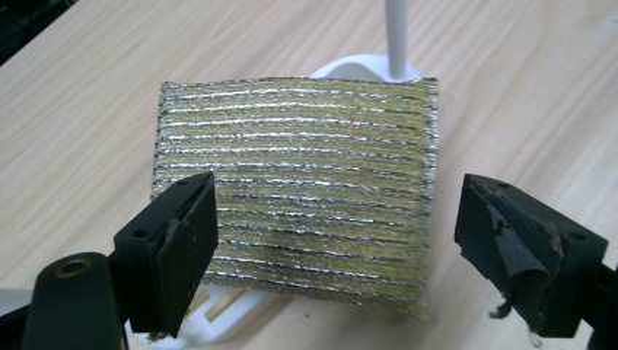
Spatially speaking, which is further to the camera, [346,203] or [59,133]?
[59,133]

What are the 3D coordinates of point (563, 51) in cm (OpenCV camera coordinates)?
(12.9, -6.3, 15.9)

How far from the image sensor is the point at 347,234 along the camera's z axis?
0.384 ft

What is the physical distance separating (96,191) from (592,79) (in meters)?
0.280

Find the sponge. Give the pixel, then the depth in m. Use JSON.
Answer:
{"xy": [299, 181], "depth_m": 0.121}

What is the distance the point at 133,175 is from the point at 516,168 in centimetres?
21.1

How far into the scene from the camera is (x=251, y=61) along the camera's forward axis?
0.210 metres

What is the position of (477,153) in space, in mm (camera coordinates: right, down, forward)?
(80, -10, 150)

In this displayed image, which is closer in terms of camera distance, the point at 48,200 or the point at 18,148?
the point at 48,200

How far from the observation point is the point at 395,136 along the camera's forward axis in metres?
0.120

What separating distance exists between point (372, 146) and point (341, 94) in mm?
24

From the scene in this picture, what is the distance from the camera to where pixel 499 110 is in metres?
0.155

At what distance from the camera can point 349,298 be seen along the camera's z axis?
0.115 m

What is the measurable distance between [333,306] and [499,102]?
127 millimetres

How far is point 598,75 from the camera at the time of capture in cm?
15.0

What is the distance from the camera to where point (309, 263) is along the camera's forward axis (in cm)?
11.8

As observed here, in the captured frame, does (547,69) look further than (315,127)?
Yes

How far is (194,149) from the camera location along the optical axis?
13.1cm
